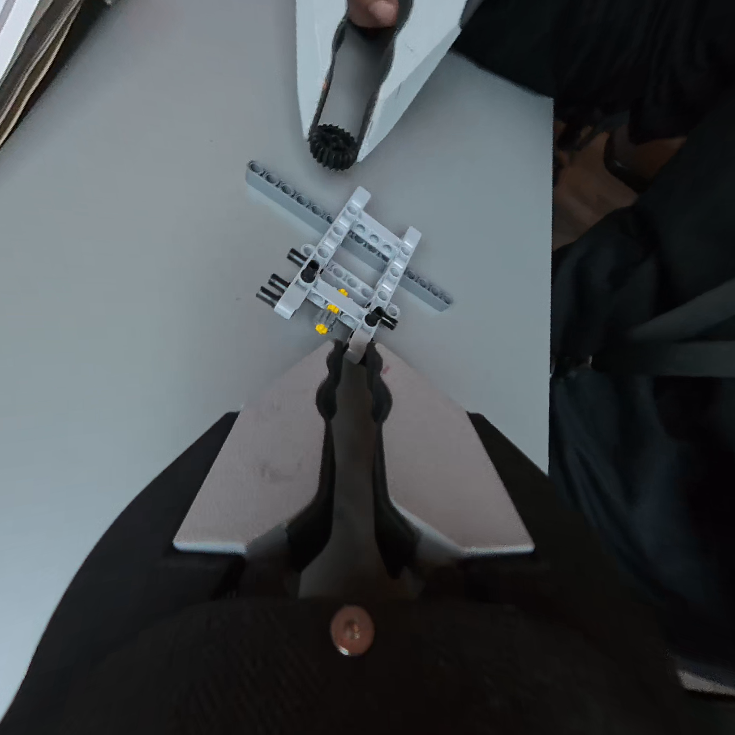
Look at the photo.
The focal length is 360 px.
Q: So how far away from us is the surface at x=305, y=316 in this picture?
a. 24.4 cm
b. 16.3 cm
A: b
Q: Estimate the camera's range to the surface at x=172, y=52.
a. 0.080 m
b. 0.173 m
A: b
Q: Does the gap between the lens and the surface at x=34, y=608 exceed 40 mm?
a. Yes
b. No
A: a
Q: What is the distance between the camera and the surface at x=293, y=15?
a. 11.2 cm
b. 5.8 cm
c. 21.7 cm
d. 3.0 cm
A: c
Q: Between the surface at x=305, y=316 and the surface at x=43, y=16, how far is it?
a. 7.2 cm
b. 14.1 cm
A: b
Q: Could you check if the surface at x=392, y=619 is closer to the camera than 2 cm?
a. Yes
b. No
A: b
